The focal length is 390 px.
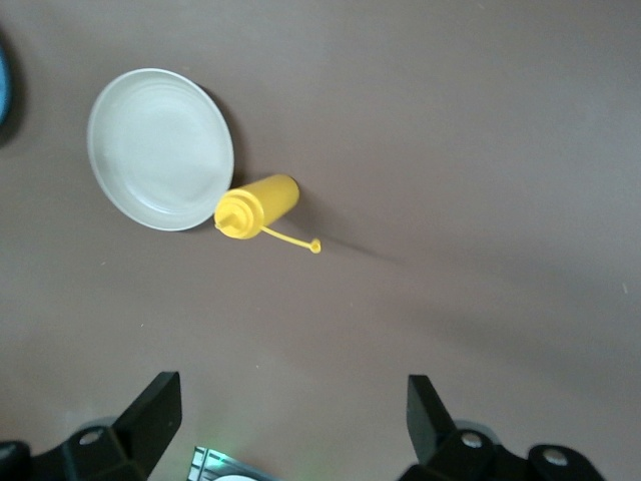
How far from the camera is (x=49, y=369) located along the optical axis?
0.668 metres

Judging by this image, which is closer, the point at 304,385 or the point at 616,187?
the point at 616,187

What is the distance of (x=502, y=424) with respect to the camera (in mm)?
528

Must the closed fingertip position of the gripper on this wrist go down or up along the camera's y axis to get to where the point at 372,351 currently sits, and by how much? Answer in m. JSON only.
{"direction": "down", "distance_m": 0.090}

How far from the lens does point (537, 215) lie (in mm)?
441

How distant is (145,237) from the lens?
1.811ft

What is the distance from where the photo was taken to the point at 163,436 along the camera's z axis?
0.134 m

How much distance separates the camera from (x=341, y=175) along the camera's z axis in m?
0.471

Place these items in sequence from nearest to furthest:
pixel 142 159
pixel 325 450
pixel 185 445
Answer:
1. pixel 142 159
2. pixel 325 450
3. pixel 185 445

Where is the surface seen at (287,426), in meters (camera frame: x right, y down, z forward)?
(-0.055, 0.288, 0.602)

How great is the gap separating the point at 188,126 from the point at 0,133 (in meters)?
0.299

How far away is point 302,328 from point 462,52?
39.1 cm

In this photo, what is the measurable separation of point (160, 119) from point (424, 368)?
18.71 inches

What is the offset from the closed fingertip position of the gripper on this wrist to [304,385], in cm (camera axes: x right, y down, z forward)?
(-1.6, 15.2, 40.9)

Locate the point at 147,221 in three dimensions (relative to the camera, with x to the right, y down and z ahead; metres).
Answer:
(-0.235, -0.027, 0.518)

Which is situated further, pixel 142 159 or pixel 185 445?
pixel 185 445

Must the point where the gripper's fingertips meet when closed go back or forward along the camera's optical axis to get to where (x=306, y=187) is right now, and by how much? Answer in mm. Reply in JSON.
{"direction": "forward", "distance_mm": 319}

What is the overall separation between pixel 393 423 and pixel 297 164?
0.392 metres

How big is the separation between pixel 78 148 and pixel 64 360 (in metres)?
0.367

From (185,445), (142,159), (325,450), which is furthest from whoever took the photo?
(185,445)

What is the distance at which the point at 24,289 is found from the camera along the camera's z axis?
0.625m

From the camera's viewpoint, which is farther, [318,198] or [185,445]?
[185,445]

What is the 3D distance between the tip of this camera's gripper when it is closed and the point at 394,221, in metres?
0.336

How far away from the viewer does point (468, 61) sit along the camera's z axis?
409mm

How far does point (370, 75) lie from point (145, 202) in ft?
1.098

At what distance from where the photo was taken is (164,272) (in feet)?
1.846

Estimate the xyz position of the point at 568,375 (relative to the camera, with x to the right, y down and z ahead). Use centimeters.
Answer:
(31.3, 17.0, 48.9)
